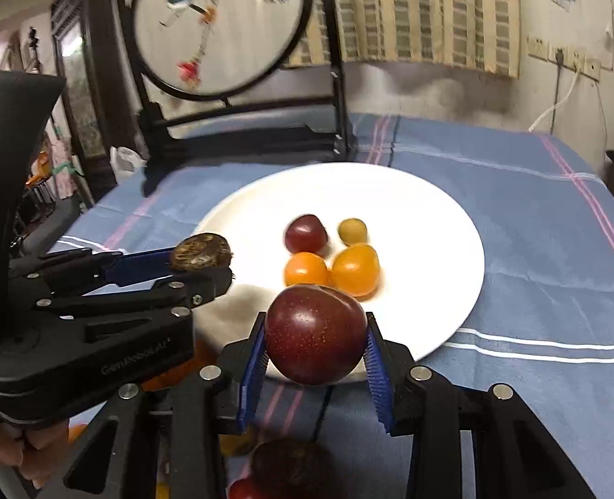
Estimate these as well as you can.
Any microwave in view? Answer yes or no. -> No
Locate a red plum with one point. -> (315,333)
